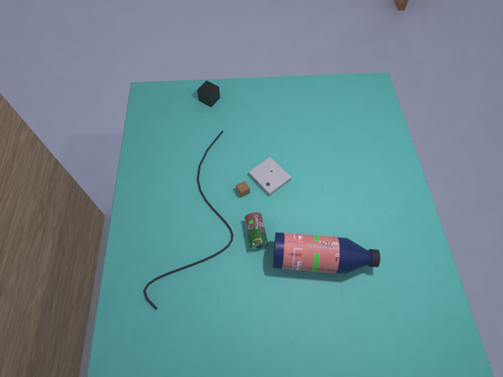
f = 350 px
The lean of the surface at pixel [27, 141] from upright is 0°.
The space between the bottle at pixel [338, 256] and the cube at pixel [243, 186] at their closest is 108 mm.
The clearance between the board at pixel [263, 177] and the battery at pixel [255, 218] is 50 mm.
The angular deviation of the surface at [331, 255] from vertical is 67°.
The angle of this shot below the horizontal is 61°.
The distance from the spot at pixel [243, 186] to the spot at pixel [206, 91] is 251 mm.
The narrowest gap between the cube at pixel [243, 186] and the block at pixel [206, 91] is 222 mm.
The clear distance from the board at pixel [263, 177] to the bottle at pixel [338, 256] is 93 mm.
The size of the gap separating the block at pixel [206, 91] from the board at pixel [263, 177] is 195 mm.
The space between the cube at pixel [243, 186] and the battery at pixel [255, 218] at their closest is 50 mm.
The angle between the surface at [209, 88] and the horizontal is 0°.
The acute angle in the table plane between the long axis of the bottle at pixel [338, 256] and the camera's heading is 85°.
